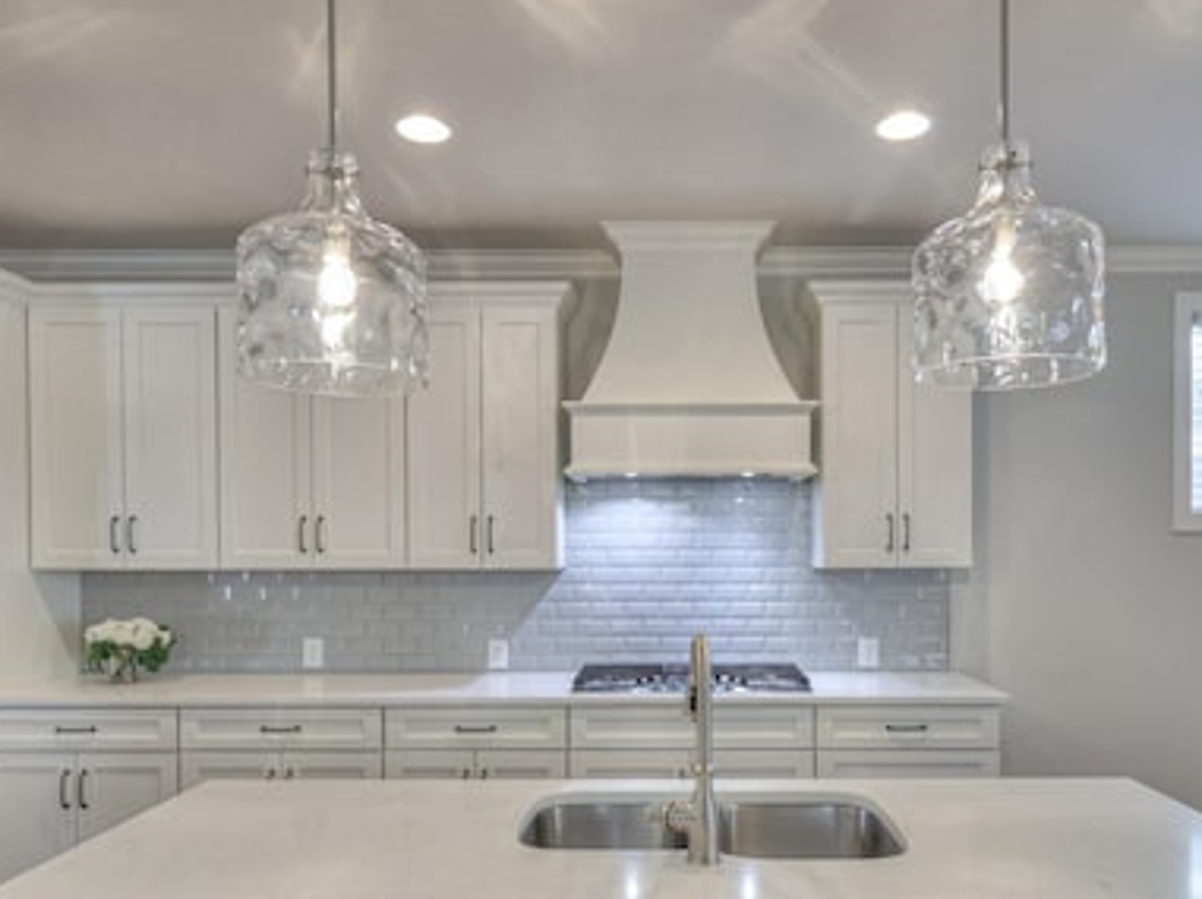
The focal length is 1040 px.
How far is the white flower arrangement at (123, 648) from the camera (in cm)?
383.6
